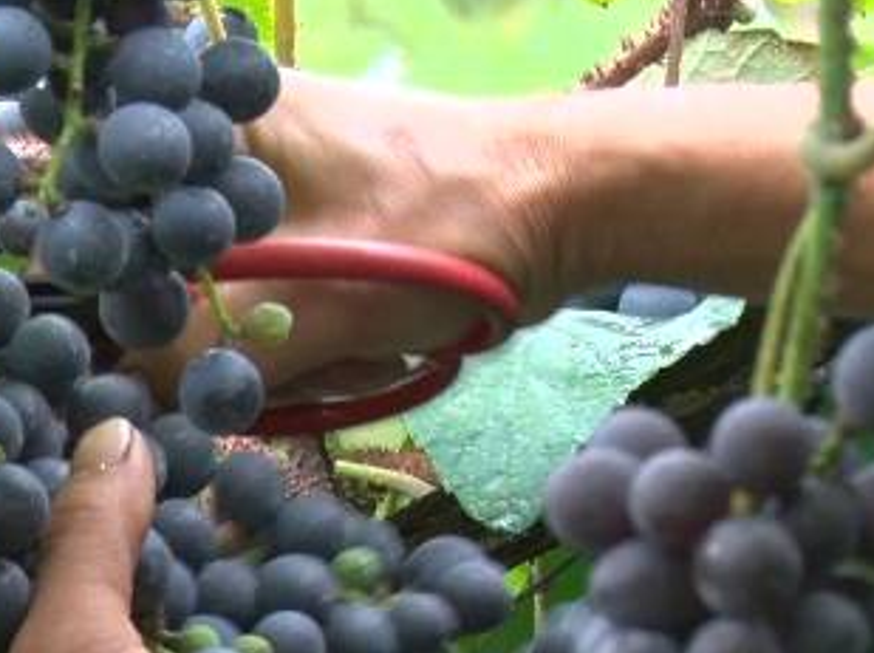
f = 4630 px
### Distance from camera: which is greater, the large green leaf seen at (547,402) or the grape cluster seen at (329,651)?
Ranking the large green leaf seen at (547,402) and the grape cluster seen at (329,651) by depth, the farther comes out as the large green leaf.

### please estimate depth for the scissors seen at (233,267)
Roughly is fine.
As far as I can tell, the scissors seen at (233,267) are 43 inches from the camera.

### Estimate the camera's range to the red scissor handle seen at (377,272). Roughly is fine.
The range from the camera to the red scissor handle seen at (377,272) is 43 inches.

